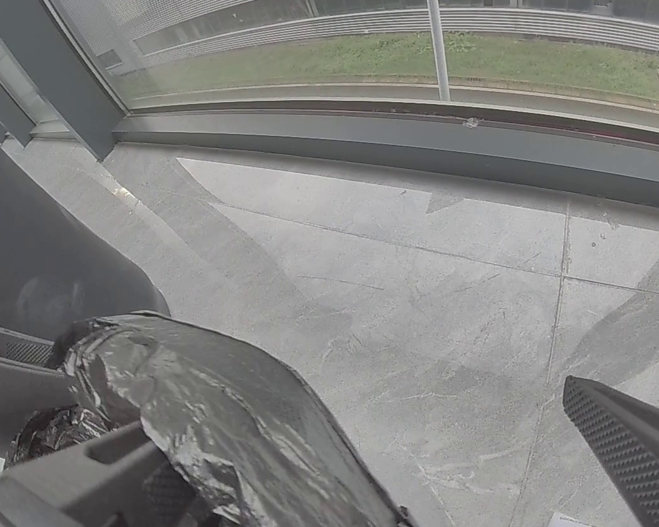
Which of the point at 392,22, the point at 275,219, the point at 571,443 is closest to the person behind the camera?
the point at 571,443

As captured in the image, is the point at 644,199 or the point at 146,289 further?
the point at 146,289

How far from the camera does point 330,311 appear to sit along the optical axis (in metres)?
0.40

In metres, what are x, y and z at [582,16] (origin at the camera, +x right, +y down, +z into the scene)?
(0.265, -0.267, 0.225)

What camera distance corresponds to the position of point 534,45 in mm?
286

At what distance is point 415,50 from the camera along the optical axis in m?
0.37

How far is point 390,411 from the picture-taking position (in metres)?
0.32

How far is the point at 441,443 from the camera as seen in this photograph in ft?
0.93

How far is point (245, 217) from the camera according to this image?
0.53m

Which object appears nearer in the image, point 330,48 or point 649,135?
point 649,135

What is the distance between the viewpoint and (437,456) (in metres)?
0.28

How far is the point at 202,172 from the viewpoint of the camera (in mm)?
639

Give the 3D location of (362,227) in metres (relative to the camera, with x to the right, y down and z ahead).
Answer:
(0.043, -0.048, 0.436)

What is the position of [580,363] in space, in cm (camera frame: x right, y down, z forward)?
(23.9, 10.8, 26.0)

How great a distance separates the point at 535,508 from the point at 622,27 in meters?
0.50

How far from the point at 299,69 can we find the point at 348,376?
1.541 ft

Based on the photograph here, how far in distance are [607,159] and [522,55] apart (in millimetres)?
168

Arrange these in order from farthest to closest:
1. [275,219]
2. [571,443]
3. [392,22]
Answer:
[275,219], [392,22], [571,443]

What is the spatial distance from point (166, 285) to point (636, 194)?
0.68 meters

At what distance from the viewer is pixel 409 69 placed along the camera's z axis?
1.329ft

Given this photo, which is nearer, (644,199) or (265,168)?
(644,199)

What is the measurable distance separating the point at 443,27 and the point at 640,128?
0.957ft

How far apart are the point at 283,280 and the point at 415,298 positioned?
0.18 metres
